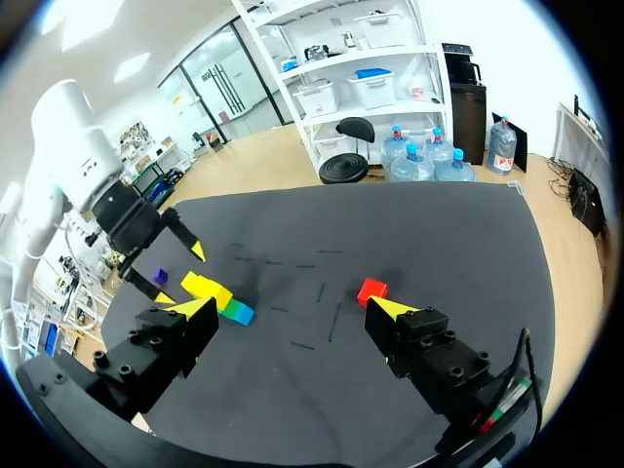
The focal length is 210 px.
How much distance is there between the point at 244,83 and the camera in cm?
276.8

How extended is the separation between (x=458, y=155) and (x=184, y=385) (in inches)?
49.76

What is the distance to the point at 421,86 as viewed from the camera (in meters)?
1.126

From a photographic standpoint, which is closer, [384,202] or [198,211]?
[384,202]

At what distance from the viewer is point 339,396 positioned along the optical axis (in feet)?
0.608

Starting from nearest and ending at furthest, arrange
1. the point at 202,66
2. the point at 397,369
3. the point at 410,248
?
the point at 397,369 → the point at 410,248 → the point at 202,66

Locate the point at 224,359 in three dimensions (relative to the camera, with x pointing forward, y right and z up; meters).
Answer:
(0.271, -0.121, -0.217)

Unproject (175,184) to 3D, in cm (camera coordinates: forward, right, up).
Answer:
(359.4, -248.3, 86.0)

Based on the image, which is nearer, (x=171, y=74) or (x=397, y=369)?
(x=397, y=369)

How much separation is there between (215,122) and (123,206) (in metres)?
4.120

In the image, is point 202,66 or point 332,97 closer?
point 332,97

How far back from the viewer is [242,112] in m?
3.246

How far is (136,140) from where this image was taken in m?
2.945

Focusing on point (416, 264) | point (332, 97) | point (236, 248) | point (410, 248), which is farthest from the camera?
point (332, 97)

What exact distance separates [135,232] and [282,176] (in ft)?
6.452

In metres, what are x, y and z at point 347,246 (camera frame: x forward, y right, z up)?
(0.339, 0.082, -0.032)

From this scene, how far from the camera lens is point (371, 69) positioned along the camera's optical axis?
1.120 metres

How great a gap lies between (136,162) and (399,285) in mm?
4554

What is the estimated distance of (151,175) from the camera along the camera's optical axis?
3337 millimetres

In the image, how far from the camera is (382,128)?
1.405 m

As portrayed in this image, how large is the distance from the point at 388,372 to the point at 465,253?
0.207 metres

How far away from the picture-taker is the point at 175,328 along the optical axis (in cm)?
6.2

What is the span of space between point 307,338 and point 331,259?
0.440 feet
